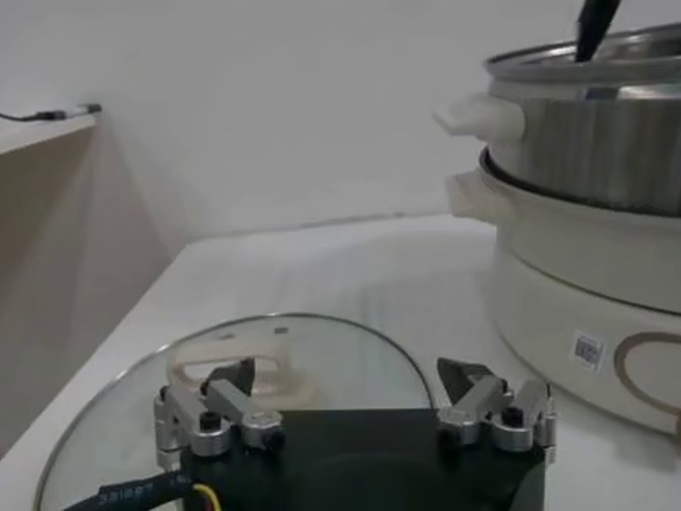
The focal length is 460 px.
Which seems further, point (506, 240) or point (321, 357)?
point (321, 357)

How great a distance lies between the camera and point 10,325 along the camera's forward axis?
0.790m

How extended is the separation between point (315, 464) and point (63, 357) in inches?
33.30

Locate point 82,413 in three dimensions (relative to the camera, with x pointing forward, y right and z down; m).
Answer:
(0.366, -0.214, 0.130)

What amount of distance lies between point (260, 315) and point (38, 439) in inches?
8.42

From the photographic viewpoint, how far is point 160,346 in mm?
448

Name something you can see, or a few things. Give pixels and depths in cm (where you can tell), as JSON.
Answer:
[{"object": "glass lid", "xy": [293, 354]}, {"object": "steamer", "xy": [624, 154], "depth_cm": 23.2}]

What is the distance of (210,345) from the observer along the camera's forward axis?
315 mm

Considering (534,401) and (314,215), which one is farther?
(314,215)

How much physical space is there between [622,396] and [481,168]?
175 mm

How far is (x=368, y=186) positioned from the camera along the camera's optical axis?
2.204 feet

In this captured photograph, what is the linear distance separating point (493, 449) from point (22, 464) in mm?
345

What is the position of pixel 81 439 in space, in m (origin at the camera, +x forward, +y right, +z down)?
(0.338, -0.200, 0.141)

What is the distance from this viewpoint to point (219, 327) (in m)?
0.459

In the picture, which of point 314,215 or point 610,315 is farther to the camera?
point 314,215

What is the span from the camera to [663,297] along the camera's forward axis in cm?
24.8

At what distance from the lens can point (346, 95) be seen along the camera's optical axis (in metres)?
0.622

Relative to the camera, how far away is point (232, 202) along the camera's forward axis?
69.0cm
